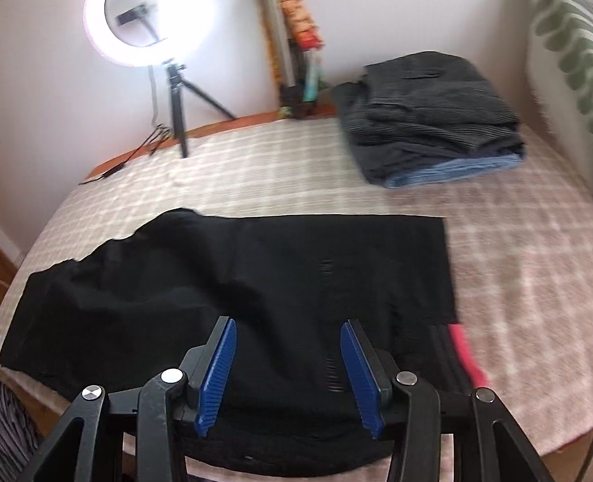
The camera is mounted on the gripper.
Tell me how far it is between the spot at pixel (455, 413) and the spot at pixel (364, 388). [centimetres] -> Roughly 3.1 cm
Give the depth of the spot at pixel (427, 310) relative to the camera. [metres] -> Roughly 0.211 m
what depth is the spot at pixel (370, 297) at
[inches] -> Roughly 9.1 in
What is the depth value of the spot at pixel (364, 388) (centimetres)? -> Roughly 7.9 cm
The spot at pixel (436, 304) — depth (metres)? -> Roughly 0.212 m
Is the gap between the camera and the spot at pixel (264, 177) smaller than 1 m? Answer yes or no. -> Yes
